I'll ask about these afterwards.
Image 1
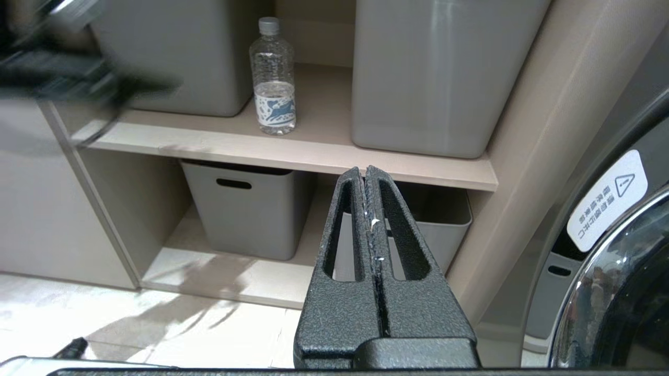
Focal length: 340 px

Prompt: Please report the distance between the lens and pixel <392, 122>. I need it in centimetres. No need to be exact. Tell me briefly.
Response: The image puts pixel <392, 122> at a depth of 53 cm.

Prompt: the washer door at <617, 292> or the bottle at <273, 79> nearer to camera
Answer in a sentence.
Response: Comparing how far the washer door at <617, 292> and the bottle at <273, 79> are from the camera, the nearer is the washer door.

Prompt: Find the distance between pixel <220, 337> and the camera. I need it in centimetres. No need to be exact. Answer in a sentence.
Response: From the viewpoint of this photo, pixel <220, 337> is 76 cm away.

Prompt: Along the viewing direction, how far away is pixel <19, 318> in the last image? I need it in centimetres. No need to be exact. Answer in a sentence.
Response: The distance from the camera to pixel <19, 318> in the last image is 75 cm.

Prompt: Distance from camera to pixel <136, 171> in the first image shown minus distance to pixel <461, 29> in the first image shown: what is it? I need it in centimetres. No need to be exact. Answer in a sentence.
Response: Pixel <136, 171> in the first image shown sits deeper in the scene than pixel <461, 29> in the first image shown, by 32 cm.

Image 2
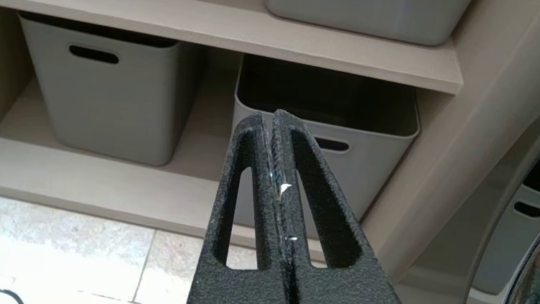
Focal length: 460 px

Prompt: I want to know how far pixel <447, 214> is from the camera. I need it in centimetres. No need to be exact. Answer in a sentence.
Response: The estimated depth of pixel <447, 214> from the camera is 64 cm.

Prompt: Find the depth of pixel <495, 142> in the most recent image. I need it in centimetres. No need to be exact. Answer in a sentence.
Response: The range from the camera to pixel <495, 142> in the most recent image is 53 cm.

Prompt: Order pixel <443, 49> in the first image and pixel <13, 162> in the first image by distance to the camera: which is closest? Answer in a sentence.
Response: Between pixel <443, 49> in the first image and pixel <13, 162> in the first image, the one closer to the camera is pixel <443, 49> in the first image.

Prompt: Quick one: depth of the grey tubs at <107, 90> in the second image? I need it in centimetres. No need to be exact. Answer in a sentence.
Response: Along the camera's viewing axis, the grey tubs at <107, 90> in the second image is 73 cm out.

